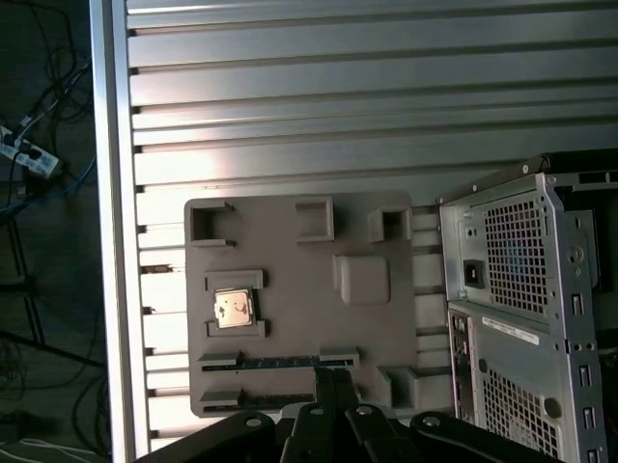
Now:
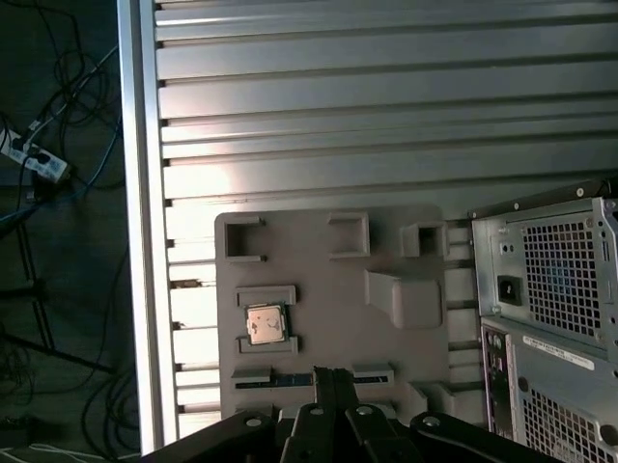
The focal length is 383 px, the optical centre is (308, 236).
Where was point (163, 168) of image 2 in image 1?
[134, 155]
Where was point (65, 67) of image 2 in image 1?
[56, 63]
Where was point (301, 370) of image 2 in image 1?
[269, 354]
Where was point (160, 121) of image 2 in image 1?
[132, 108]
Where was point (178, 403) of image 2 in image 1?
[148, 387]
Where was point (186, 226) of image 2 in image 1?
[157, 212]
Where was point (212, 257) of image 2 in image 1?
[182, 242]
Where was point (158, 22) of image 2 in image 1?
[130, 10]
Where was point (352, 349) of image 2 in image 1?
[320, 334]
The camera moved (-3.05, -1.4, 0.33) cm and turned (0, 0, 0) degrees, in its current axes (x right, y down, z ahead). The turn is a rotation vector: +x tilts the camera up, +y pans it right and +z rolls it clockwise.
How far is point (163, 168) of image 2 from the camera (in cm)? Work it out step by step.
Match in image 1: (134, 155)
Lens distortion: small
Corrected for the turn = (134, 155) rotated by (0, 0, 0) degrees = (134, 155)
Shift in x = 134 - 163 = -29 px
Pixels from centre = 134 - 308 = -174 px
Depth = (focal length × move right - pixels from centre × move ahead) / shift = (383 × (-3.05) - (-174) × 0.33) / (-29) = (-1168.15 - (-57.42)) / (-29) = -1110.73 / (-29) = 38.3 cm
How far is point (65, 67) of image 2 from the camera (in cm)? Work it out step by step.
Match in image 1: (56, 63)
Lens distortion: small
Corrected for the turn = (56, 63) rotated by (0, 0, 0) degrees = (56, 63)
Shift in x = 56 - 65 = -9 px, too small to triangulate
Depth by eye ≈ 121.0 cm
